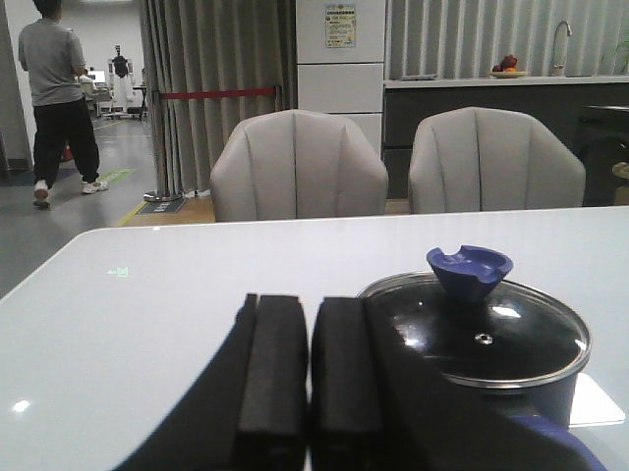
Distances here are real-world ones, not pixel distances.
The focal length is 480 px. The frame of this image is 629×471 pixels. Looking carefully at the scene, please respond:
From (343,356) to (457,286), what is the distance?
0.276m

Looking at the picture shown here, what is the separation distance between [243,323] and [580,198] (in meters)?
1.384

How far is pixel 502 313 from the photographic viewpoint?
37.6 centimetres

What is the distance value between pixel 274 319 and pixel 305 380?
18 mm

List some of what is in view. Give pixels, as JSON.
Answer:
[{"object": "tap", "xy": [569, 31]}, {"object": "red barrier", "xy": [218, 94]}, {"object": "dark counter", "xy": [492, 102]}]

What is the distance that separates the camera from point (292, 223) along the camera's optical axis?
0.910 metres

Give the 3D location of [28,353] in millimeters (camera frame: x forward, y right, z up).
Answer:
(497, -294, -144)

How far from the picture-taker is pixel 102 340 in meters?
0.521

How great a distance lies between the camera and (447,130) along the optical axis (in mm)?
1373

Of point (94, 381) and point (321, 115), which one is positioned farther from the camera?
point (321, 115)

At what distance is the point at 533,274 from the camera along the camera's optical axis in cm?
66.9

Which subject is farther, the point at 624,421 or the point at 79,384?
the point at 79,384

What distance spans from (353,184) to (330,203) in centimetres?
8.9

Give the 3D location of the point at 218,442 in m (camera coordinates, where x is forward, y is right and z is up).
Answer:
(0.063, -0.013, -0.030)

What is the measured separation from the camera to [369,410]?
0.257ft

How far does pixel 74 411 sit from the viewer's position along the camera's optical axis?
0.410 m

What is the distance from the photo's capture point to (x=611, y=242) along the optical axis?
781 mm

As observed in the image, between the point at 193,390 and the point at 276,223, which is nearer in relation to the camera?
the point at 193,390
